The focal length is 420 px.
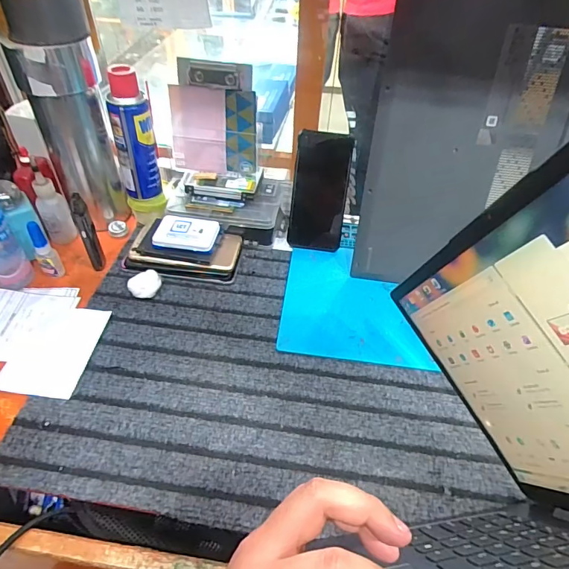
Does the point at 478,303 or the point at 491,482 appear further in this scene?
the point at 491,482

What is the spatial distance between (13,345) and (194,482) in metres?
0.276

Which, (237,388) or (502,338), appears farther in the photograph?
(237,388)

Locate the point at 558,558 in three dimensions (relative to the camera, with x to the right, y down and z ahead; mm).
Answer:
(168, 168, 254)

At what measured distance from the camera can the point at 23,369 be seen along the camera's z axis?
452 millimetres

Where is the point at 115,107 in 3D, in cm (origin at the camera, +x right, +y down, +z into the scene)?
(-21.6, -22.5, 52.8)

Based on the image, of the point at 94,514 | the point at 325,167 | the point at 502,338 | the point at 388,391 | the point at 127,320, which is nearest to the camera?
the point at 502,338

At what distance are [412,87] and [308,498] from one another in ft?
1.414

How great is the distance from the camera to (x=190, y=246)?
540 millimetres

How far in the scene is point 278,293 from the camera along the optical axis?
0.551 meters

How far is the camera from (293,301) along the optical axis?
0.542 m

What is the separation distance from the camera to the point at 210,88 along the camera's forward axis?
541mm

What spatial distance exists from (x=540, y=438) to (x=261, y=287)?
13.74 inches

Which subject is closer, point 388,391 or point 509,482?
point 509,482

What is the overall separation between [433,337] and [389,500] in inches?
6.08

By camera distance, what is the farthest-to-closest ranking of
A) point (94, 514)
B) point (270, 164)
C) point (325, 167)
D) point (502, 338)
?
point (270, 164)
point (325, 167)
point (94, 514)
point (502, 338)

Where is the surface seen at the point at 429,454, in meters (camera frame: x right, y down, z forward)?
(0.144, 0.169, 0.412)

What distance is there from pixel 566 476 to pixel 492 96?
0.382 metres

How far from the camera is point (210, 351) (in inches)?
19.12

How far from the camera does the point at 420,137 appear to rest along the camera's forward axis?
0.487 m

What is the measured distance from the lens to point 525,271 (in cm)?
25.5

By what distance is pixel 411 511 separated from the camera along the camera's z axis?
0.375 meters

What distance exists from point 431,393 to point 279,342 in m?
0.180
